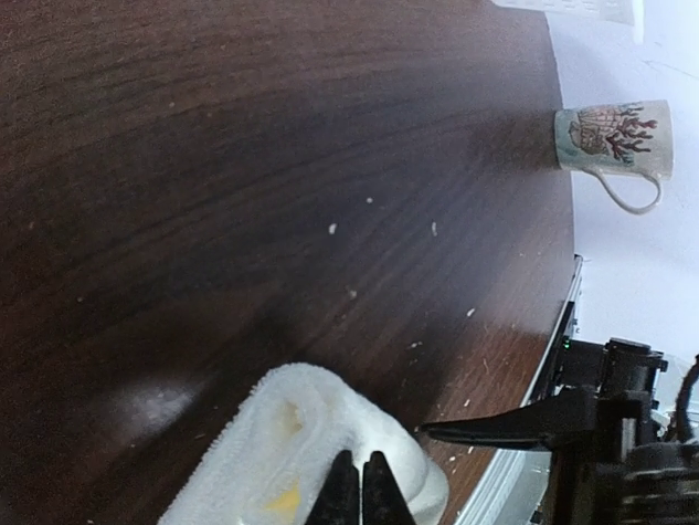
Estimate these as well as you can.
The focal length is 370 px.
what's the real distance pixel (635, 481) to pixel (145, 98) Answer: 20.3 centimeters
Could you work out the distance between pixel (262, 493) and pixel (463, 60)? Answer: 22.7 centimeters
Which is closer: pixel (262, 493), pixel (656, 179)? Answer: pixel (262, 493)
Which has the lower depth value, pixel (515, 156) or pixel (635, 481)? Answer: pixel (635, 481)
